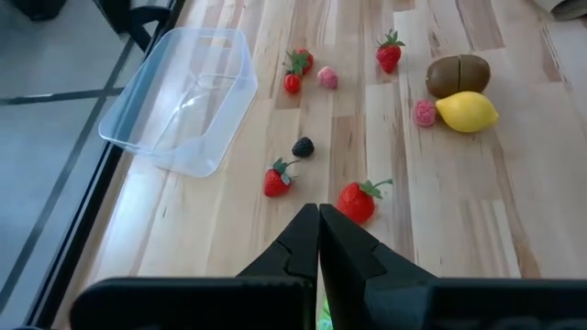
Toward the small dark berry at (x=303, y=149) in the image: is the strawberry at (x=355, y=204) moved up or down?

up

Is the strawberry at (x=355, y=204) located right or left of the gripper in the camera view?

right

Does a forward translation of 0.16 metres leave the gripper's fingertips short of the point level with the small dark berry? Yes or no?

Yes

